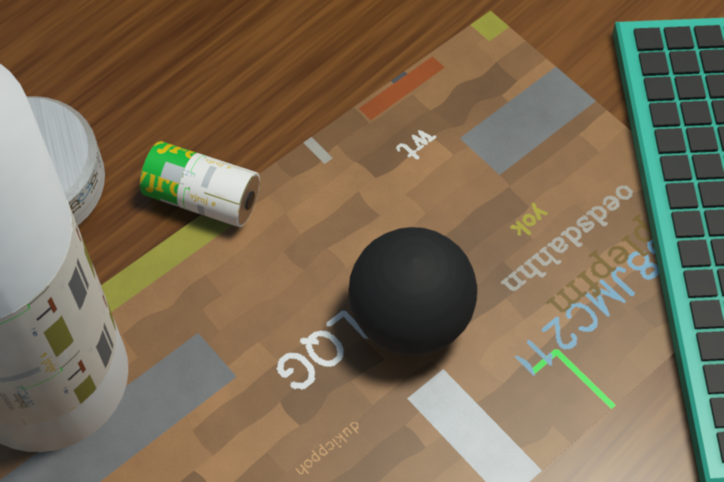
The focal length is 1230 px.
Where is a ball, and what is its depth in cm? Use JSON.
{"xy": [412, 291], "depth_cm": 62.5}
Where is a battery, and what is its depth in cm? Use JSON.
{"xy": [200, 184], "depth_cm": 69.5}
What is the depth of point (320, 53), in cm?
78.0
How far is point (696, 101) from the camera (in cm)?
74.3
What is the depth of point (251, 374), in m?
0.673
